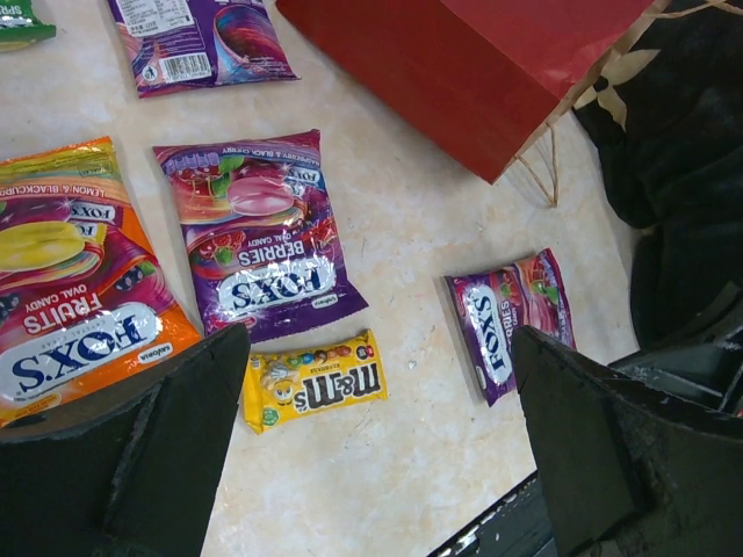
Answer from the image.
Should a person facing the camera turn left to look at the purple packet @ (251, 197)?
No.
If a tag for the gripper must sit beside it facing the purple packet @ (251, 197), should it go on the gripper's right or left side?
Left.
